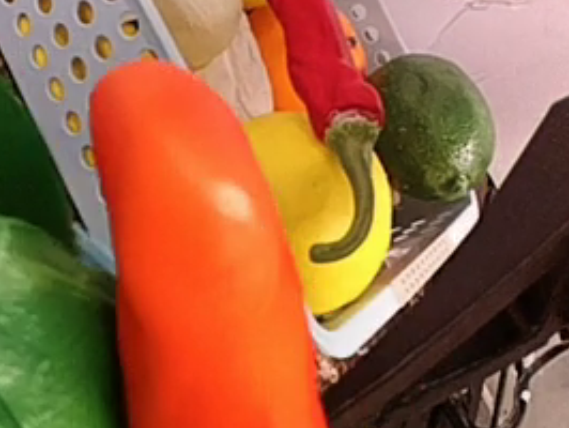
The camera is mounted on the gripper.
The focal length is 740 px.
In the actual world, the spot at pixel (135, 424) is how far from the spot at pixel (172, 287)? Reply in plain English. Between the spot at pixel (135, 424) and the spot at pixel (172, 287), the distance is 2.2 cm.
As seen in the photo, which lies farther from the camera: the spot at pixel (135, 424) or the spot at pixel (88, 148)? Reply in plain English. Given the spot at pixel (135, 424) and the spot at pixel (88, 148), the farther one from the lens is the spot at pixel (88, 148).
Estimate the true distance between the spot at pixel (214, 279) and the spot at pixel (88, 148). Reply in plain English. The straight-line distance between the spot at pixel (214, 279) and the spot at pixel (88, 148) is 20.0 cm.
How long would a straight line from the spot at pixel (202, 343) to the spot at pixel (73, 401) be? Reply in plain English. Taking depth into account, the spot at pixel (202, 343) and the spot at pixel (73, 401) are 2.1 cm apart.
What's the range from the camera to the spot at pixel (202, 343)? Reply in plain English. The camera's distance to the spot at pixel (202, 343) comes out to 8.7 cm.
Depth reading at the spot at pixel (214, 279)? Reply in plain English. The spot at pixel (214, 279) sits 8.4 cm from the camera.
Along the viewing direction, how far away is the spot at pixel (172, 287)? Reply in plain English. Relative to the camera, the spot at pixel (172, 287) sits at a depth of 8.5 cm.
